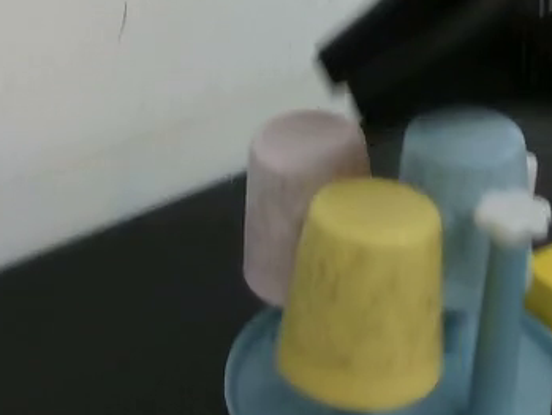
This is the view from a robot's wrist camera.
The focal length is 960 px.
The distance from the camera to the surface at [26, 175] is 61.8 cm.
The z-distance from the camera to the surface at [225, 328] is 57.5 cm.
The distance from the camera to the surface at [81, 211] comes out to 66.0 cm.
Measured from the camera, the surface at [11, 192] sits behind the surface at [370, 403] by 20.0 cm.
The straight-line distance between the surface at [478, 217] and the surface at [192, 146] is 32.8 cm.
